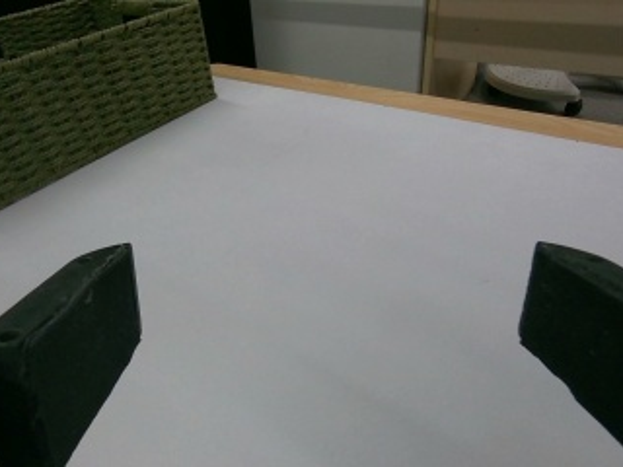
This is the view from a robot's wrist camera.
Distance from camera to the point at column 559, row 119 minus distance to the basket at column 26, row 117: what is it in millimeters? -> About 91 mm.
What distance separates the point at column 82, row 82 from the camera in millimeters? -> About 418 mm.
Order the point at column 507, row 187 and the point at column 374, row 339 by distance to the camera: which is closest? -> The point at column 374, row 339.
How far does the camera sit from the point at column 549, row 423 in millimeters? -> About 205 mm.
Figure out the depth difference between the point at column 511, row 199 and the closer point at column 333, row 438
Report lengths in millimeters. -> About 137 mm.
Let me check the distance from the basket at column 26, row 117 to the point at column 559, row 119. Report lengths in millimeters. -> About 552 mm.
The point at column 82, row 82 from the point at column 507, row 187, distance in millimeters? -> About 416 mm.
